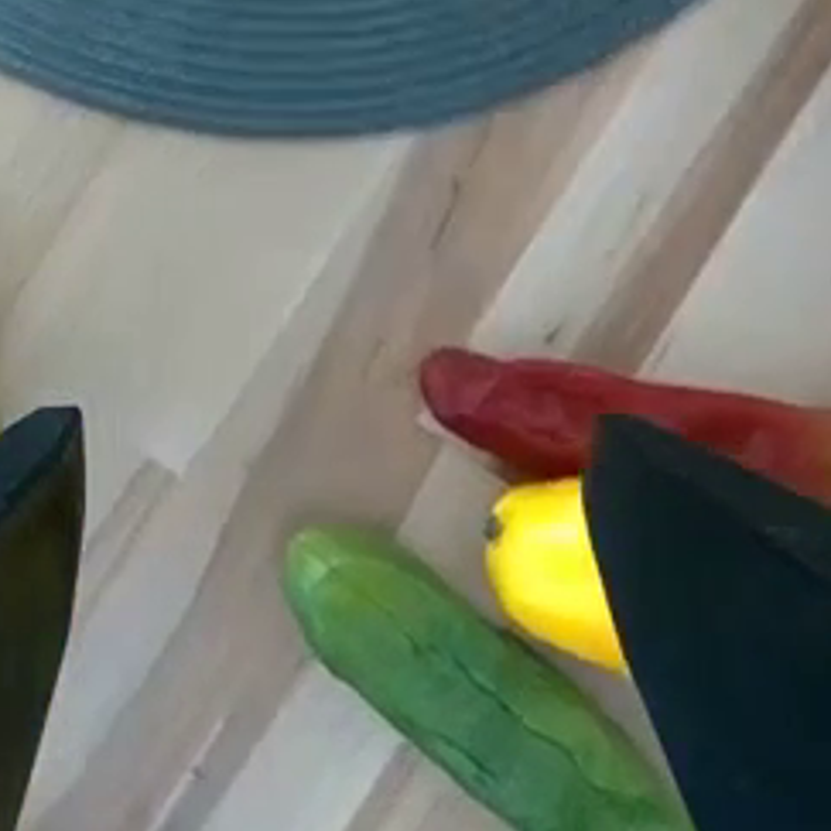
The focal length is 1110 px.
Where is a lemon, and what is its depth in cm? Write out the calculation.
Location: (545, 572)
Edge pixels: (523, 487), (564, 653)
Apparent size = √((564 - 523)² + (653 - 487)²) = 171 px
Actual size ≈ 4.0 cm
Depth = focal length · actual size / apparent size = 1110 · 4.0 / 171 = 26.0 cm
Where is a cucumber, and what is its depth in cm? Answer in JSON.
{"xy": [473, 709], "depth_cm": 26.6}
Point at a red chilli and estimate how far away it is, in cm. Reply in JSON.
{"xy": [757, 432], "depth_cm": 27.4}
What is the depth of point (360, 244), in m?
0.306
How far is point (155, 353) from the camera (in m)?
0.303
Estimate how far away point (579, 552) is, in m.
0.263
